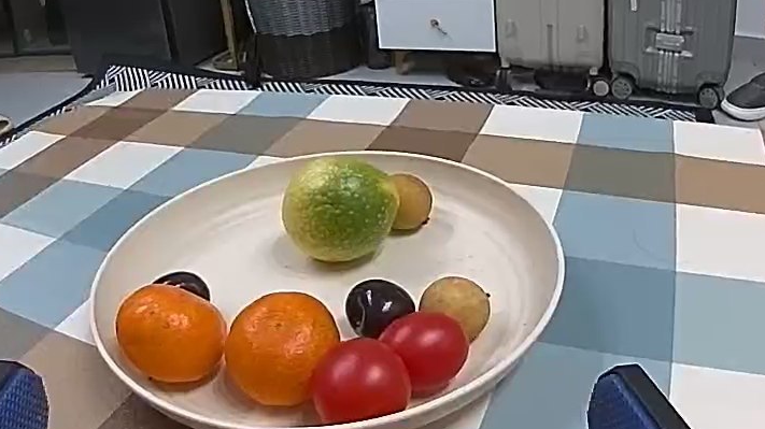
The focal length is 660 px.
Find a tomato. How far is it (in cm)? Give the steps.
Location: (362, 380)
Edge pixels: (311, 389), (407, 369)
Size in the image = sqrt((407 - 311)**2 + (389 - 369)**2) = 98 px
Actual size ~ 3.1 cm
Distance from the camera = focal length * actual size / size in the image = 660 * 3.1 / 98 = 20.9 cm
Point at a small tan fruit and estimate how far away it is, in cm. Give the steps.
Location: (457, 298)
Edge pixels: (431, 285), (486, 322)
Size in the image = sqrt((486 - 431)**2 + (322 - 285)**2) = 66 px
Actual size ~ 2.6 cm
Distance from the camera = focal length * actual size / size in the image = 660 * 2.6 / 66 = 26.0 cm
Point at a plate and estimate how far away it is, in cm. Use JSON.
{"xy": [224, 234], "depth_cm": 33.8}
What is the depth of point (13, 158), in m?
0.497
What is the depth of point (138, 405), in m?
0.243
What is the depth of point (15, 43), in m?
2.657
